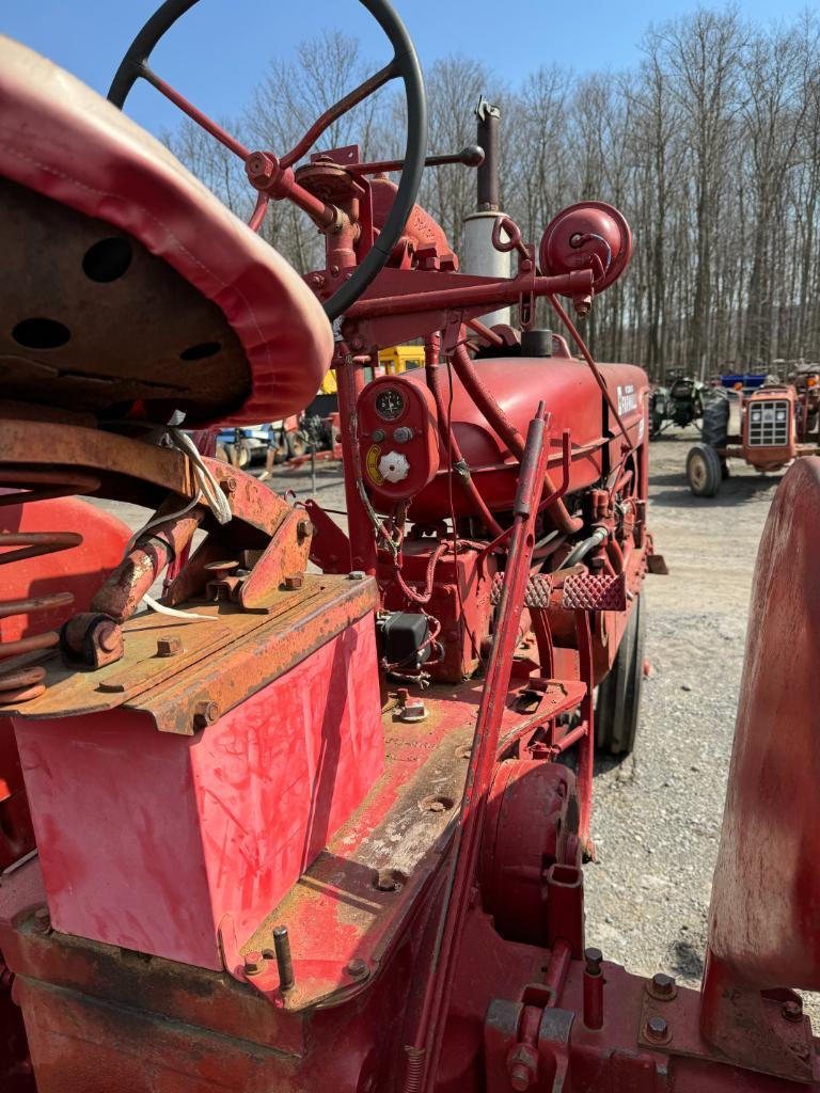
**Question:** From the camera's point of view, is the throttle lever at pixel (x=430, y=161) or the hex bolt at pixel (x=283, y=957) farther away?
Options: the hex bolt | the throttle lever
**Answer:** the throttle lever

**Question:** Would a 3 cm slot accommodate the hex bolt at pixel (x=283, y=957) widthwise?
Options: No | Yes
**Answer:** Yes

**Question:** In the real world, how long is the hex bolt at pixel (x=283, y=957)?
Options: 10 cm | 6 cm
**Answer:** 6 cm

